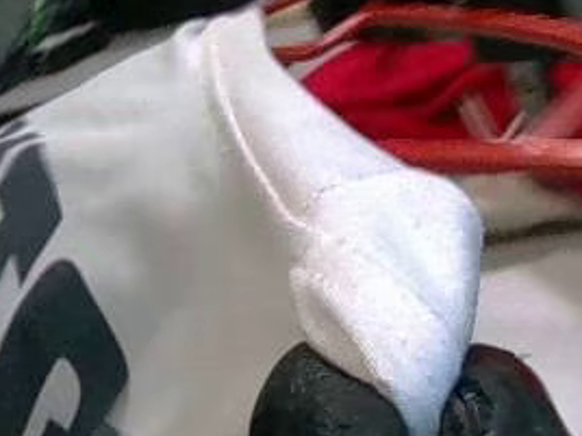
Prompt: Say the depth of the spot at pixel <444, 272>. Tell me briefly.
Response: Maybe 0.085 meters.

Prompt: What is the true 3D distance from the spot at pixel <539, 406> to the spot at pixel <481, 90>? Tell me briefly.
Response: Estimated: 0.434 meters.

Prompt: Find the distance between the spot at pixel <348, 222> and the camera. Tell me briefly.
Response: 0.090 meters or so.

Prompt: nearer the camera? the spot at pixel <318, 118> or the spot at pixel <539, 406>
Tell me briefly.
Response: the spot at pixel <539, 406>

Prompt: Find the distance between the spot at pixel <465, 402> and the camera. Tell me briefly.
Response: About 0.072 meters.

